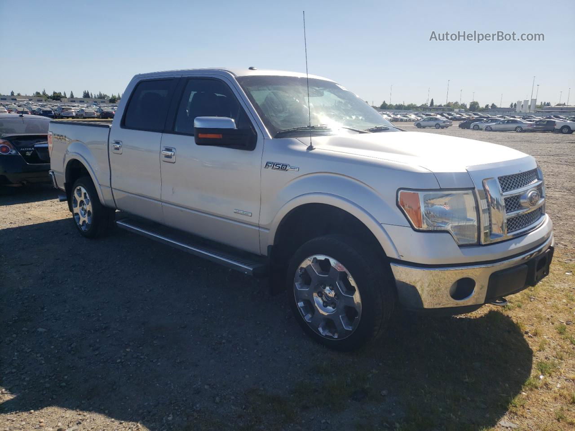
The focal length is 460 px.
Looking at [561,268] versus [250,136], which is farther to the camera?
[561,268]

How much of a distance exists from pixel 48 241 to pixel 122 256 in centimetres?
135

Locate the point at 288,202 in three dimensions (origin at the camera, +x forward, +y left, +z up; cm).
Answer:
(359, -1, 10)

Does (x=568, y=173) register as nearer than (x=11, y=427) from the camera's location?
No

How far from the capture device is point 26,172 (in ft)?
29.2

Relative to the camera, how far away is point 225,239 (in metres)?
4.29

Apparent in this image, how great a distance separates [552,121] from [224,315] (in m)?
47.7

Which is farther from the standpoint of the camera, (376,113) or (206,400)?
(376,113)

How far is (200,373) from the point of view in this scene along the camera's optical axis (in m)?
3.30

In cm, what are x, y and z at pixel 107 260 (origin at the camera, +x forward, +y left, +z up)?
(559, 218, -54)

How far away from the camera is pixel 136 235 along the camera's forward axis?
6602 mm

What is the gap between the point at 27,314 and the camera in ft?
13.8

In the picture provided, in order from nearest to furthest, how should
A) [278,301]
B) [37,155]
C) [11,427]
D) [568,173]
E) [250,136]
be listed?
[11,427], [250,136], [278,301], [37,155], [568,173]

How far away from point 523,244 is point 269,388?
200cm

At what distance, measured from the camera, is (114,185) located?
5.50 meters

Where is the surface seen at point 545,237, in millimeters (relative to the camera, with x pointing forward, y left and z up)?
(3426, -1912, -161)

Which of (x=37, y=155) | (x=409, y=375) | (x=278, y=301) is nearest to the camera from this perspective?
(x=409, y=375)

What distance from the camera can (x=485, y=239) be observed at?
9.86ft

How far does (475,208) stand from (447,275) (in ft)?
1.53

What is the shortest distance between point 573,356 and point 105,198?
5123 millimetres

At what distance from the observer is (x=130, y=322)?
4055 millimetres

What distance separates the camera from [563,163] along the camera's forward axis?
1577 centimetres

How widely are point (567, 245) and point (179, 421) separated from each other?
5482 mm
